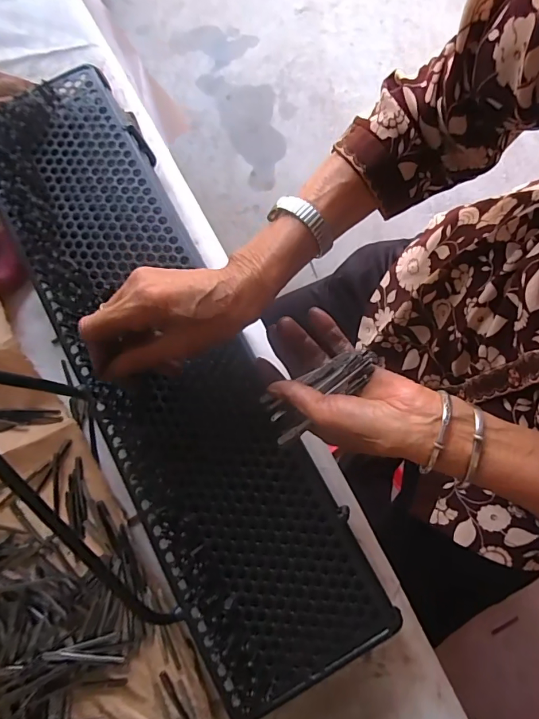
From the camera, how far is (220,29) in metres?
1.366

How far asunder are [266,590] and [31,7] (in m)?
0.754

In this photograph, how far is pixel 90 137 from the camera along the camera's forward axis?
465 millimetres

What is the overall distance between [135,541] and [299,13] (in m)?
1.573

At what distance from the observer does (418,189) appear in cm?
37.7

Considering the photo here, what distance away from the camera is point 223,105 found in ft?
4.357

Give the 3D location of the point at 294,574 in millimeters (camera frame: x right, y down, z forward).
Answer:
(24, 173, 355)

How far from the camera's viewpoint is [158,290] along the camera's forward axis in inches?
12.19

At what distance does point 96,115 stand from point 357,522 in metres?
0.488

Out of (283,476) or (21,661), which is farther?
(21,661)

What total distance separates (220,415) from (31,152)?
327mm

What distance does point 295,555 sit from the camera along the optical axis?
1.176 ft

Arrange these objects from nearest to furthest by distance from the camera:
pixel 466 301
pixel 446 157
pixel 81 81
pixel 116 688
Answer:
pixel 446 157 → pixel 466 301 → pixel 116 688 → pixel 81 81

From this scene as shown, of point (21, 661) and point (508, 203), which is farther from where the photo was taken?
point (21, 661)

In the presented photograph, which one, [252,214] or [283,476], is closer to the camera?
[283,476]

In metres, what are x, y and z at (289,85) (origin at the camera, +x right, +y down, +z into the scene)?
(0.070, -0.802, 1.258)

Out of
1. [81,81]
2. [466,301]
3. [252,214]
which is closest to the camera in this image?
[466,301]

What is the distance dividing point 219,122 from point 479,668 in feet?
5.107

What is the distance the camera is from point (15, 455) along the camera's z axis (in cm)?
47.5

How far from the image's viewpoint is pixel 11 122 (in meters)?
0.463

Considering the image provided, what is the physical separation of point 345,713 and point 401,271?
0.445 m

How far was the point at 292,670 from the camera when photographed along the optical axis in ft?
1.129

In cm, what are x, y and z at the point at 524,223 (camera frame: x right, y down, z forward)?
(21.8, -11.6, 33.6)
